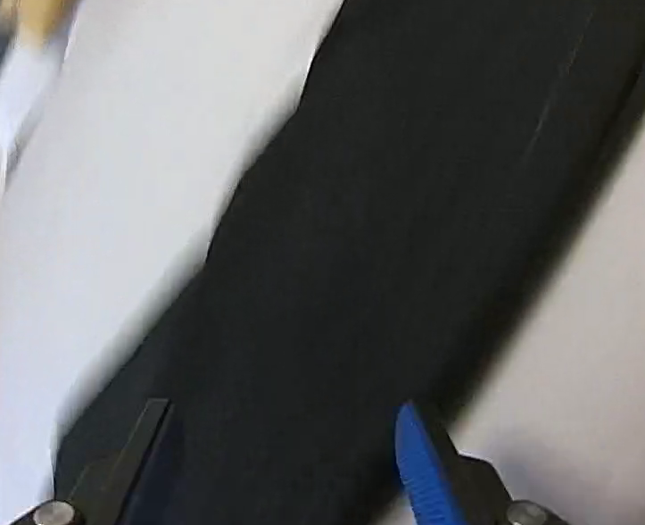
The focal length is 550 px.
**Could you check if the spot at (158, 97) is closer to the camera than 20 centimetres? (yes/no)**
No.

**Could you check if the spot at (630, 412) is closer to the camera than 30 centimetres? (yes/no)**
Yes.

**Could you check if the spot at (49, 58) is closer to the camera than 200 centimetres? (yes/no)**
Yes.

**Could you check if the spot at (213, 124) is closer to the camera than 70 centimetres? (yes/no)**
Yes.

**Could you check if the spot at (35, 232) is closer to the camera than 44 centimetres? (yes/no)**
No.

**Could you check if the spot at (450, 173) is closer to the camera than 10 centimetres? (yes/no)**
No.

